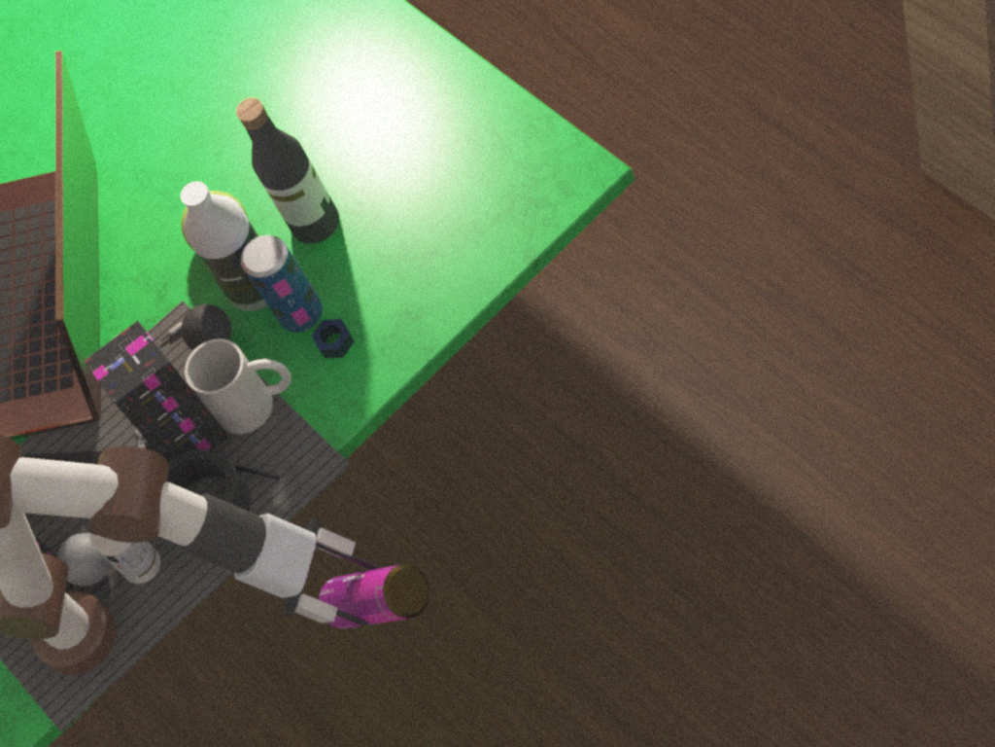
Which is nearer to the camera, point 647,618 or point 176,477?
point 176,477

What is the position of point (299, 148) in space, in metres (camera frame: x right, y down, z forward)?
(-0.218, -0.247, 2.360)

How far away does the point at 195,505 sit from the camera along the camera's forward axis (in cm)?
202.5

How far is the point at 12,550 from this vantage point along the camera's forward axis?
6.665ft

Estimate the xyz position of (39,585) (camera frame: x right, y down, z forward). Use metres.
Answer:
(-0.455, 0.210, 2.130)

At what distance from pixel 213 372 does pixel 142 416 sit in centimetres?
13.2

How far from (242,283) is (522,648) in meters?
0.901

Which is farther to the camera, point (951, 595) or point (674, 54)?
point (674, 54)

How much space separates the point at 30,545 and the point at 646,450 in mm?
1304

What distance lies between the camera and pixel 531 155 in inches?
96.84

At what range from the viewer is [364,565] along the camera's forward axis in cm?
214.6

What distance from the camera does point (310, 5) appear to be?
264.0cm

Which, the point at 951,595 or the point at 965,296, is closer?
the point at 951,595

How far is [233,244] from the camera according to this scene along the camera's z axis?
233.8cm

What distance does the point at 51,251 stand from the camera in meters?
2.537

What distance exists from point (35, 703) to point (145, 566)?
0.607 ft

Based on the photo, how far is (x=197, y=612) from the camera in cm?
322.8
